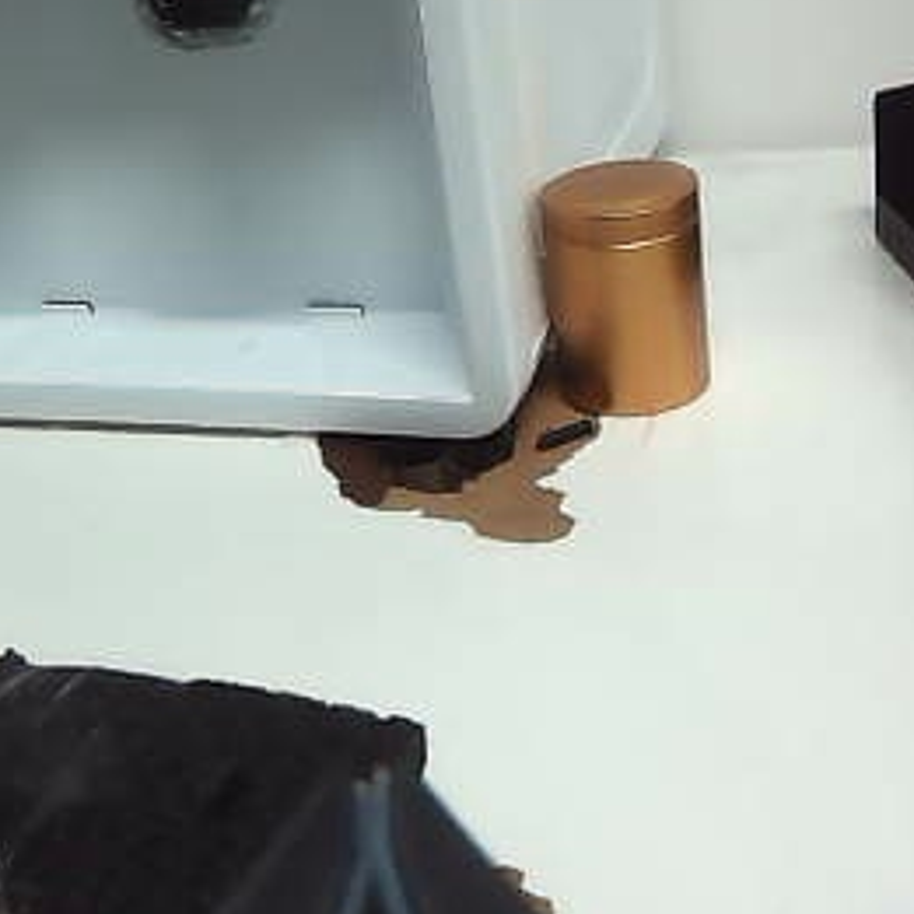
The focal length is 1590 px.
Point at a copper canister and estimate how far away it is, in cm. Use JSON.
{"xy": [621, 250], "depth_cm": 44.8}
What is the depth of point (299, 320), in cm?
51.8
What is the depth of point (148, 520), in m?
0.462
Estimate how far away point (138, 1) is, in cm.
42.9
